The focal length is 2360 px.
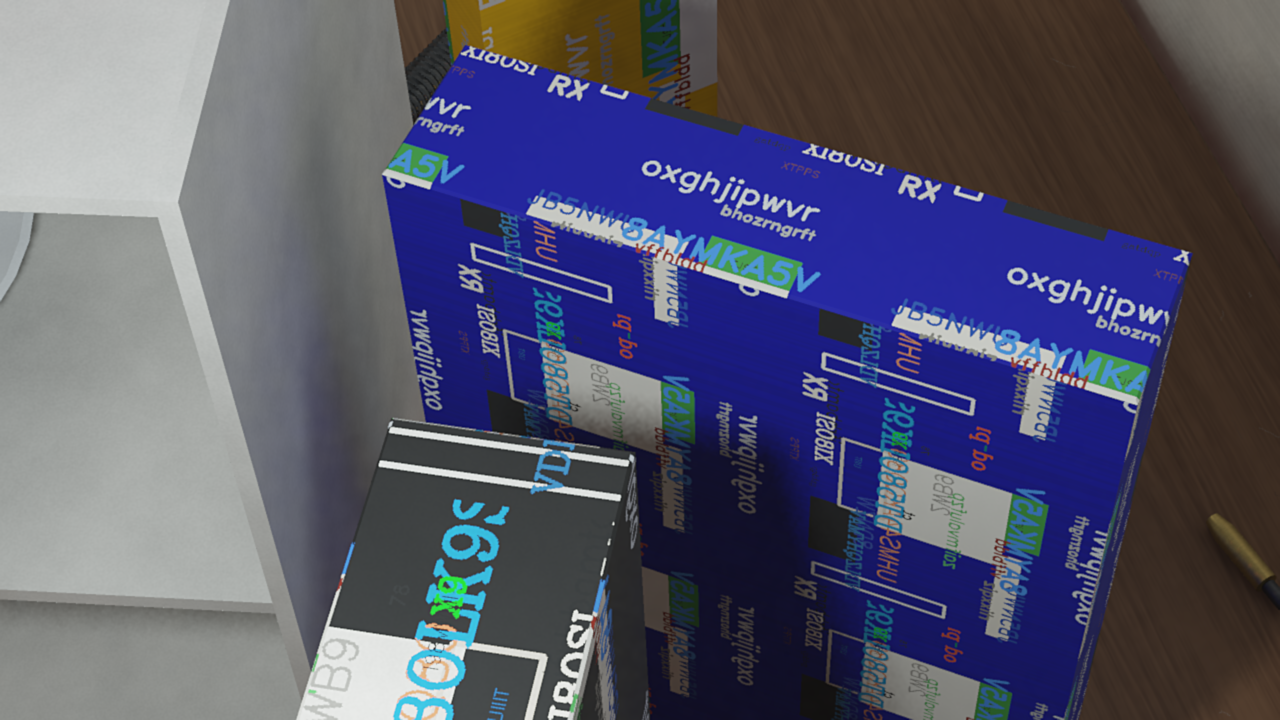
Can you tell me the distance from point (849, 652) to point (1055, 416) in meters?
0.154

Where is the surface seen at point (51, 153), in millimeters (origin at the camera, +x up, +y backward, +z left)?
(46, -521, 130)

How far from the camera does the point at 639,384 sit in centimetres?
64.6

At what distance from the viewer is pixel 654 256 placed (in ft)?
1.964

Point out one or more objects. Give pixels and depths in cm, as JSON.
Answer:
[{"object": "box", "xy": [794, 390], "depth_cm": 61.9}]

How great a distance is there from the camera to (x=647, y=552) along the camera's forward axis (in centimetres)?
71.4

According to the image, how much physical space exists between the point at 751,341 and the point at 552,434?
96 millimetres

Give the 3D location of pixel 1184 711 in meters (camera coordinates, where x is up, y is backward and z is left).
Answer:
(-0.121, -0.813, -0.188)

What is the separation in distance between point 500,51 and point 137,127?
323 millimetres

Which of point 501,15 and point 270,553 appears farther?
point 501,15

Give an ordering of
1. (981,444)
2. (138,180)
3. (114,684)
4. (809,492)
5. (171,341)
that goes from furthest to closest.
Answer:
(114,684) → (171,341) → (809,492) → (981,444) → (138,180)

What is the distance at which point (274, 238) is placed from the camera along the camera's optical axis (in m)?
0.604

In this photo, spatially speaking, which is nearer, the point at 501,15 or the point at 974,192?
the point at 974,192

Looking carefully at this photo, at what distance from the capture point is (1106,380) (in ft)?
1.870

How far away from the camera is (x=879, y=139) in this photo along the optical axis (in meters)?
0.977

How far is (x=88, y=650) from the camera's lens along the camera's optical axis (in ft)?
2.730

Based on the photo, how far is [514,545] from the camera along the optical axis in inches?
20.21

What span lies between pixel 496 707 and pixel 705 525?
0.206 m
